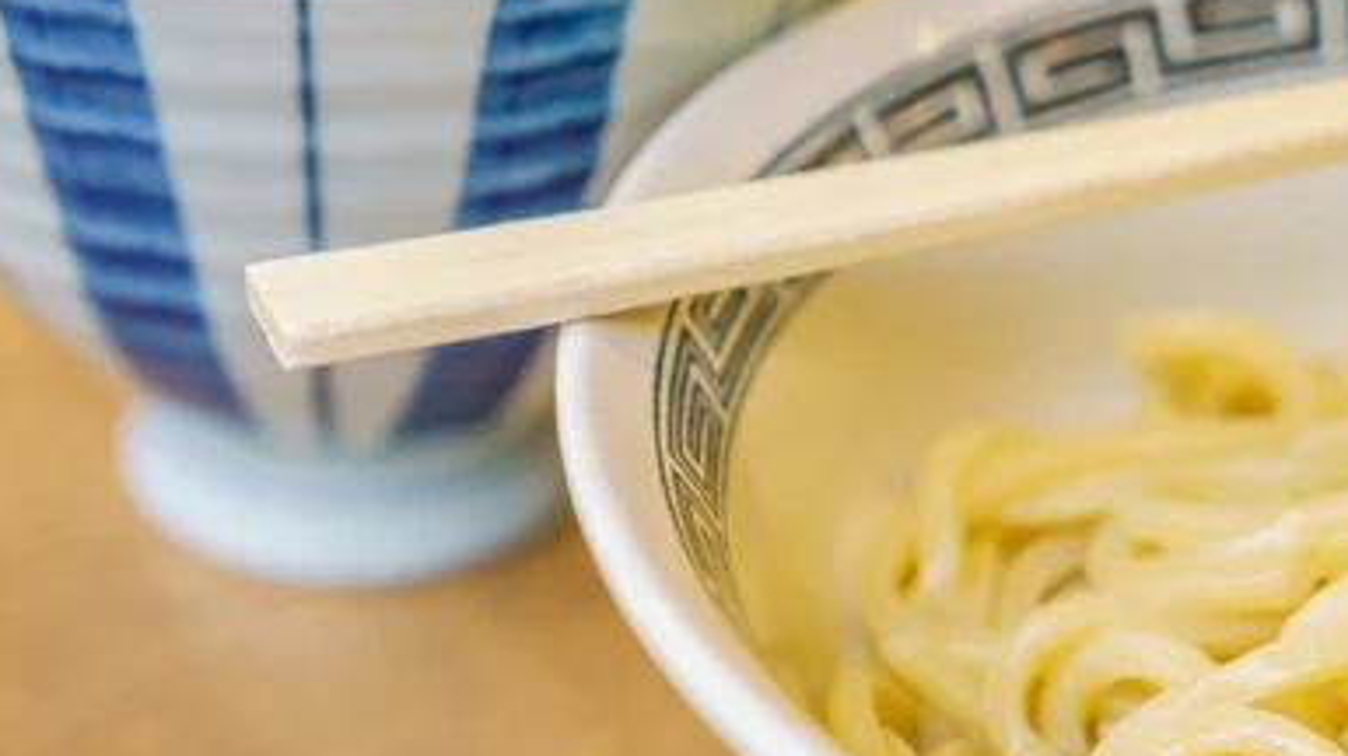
Measured point to point, the bowl foot located at (334, 502) and the spot at (47, 733) are 49 mm apart.
Measured in 3D, the distance from the spot at (936, 414) to the spot at (57, 57) is 118 mm.
Between the spot at (169, 551) and the spot at (57, 57), the one lying at greater depth is the spot at (169, 551).
The bowl foot located at (334, 502) has a depth from the camera of 451 mm.
In camera coordinates, the spot at (47, 733) has a depth of 425 mm.
